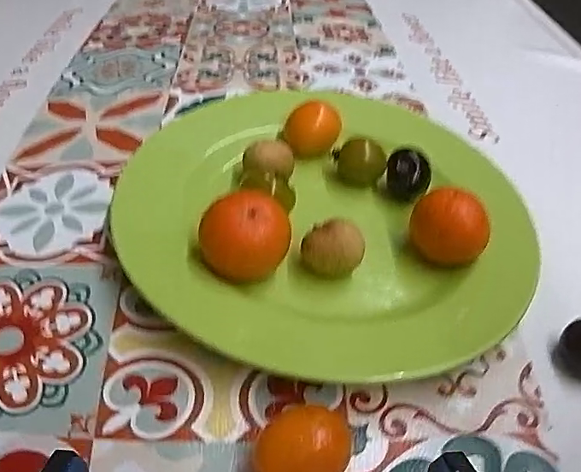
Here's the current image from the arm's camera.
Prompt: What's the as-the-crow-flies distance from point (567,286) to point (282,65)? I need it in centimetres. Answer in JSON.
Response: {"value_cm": 28.1}

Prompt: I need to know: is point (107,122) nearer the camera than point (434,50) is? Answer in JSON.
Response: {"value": true}

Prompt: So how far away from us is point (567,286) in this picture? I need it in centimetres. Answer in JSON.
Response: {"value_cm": 26.4}

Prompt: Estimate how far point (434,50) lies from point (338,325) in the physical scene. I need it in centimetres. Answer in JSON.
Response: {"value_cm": 37.3}

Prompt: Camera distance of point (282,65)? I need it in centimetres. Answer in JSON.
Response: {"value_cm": 42.4}

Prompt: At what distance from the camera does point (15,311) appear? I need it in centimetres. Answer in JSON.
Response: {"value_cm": 22.2}

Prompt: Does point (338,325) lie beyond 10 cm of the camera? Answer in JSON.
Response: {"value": true}

